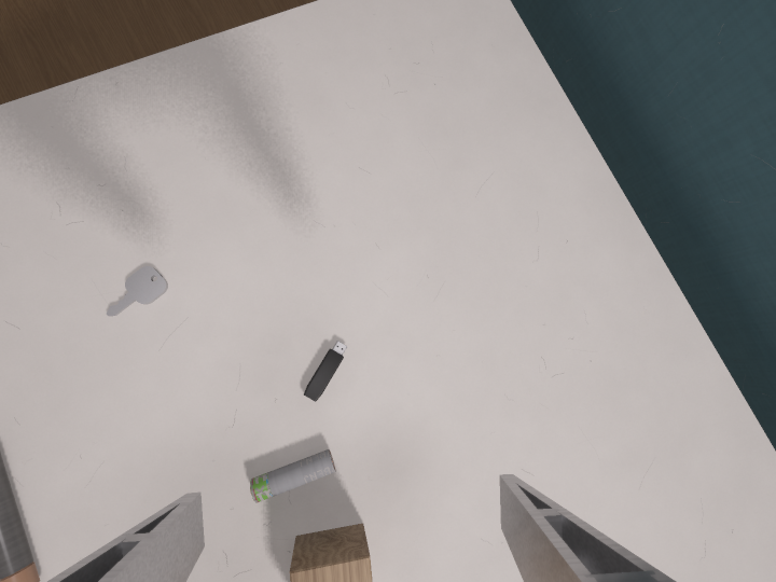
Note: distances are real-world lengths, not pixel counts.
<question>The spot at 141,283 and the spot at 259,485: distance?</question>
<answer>14.6 centimetres</answer>
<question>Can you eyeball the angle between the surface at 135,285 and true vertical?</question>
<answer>90°</answer>
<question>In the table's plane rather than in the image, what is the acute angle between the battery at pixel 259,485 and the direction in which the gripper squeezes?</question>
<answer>16°</answer>
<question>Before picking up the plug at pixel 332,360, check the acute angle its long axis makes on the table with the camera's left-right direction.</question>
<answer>60°</answer>
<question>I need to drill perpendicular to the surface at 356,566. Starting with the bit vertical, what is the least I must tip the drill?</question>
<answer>1°</answer>
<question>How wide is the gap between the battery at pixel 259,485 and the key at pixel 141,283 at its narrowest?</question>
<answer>12.8 centimetres</answer>
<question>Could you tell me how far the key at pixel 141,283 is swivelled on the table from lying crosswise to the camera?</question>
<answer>43°</answer>
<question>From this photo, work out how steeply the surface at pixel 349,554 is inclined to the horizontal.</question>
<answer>89°</answer>
